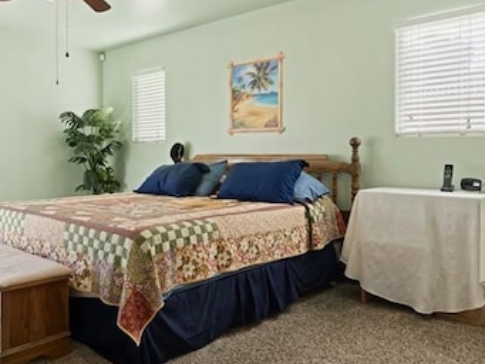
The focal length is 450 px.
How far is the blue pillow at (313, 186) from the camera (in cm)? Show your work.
Edges: (293, 190), (329, 190)
Physical span ~ 30.4 cm
Span in pixels = 329 - 293 = 36 px
Distance = focal length * physical span / span in pixels = 450 * 30.4 / 36 = 380.0 cm
